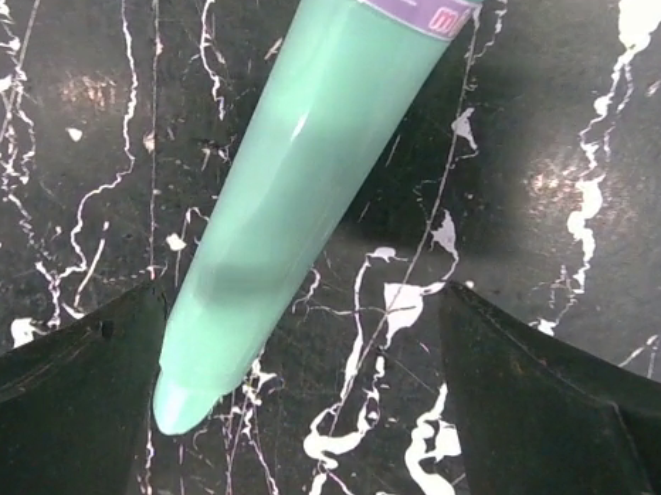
Q: how much further forward from the jaw tips to the teal microphone @ [304, 146]
I need it in mm. No need to be exact. Digits only.
A: 17
